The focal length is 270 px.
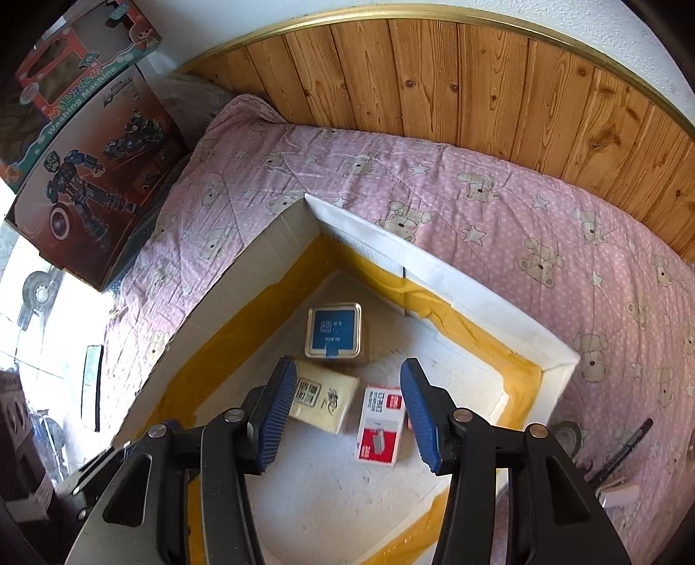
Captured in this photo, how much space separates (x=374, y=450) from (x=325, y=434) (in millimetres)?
52

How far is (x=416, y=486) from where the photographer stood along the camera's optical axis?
0.600ft

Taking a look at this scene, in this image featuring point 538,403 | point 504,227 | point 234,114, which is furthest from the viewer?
point 234,114

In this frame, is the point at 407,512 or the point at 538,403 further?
the point at 407,512

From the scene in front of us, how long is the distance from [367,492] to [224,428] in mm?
197

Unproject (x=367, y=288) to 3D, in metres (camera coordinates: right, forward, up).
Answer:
(0.021, 0.271, -0.006)

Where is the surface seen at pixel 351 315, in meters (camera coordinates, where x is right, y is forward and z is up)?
(0.003, 0.220, -0.027)

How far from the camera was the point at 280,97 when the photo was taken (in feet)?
1.387

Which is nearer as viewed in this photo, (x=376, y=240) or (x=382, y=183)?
(x=376, y=240)

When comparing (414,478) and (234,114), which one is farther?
(234,114)

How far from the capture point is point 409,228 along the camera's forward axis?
1.008 feet

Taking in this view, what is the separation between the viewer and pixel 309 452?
0.710ft

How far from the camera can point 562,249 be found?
252 mm

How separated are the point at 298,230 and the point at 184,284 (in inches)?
9.81

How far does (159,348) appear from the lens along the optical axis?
0.307 metres

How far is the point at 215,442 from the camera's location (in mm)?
61

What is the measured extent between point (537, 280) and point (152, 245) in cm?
61.2

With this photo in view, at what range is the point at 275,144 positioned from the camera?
0.453 meters

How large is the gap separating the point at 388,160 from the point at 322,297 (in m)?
0.233

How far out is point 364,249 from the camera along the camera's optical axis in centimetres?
20.1

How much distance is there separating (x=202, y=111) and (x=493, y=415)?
0.718 m

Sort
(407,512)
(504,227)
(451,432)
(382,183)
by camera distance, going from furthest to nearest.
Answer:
(382,183), (504,227), (407,512), (451,432)

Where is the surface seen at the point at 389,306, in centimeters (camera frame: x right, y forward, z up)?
(4.2, 26.6, -2.4)
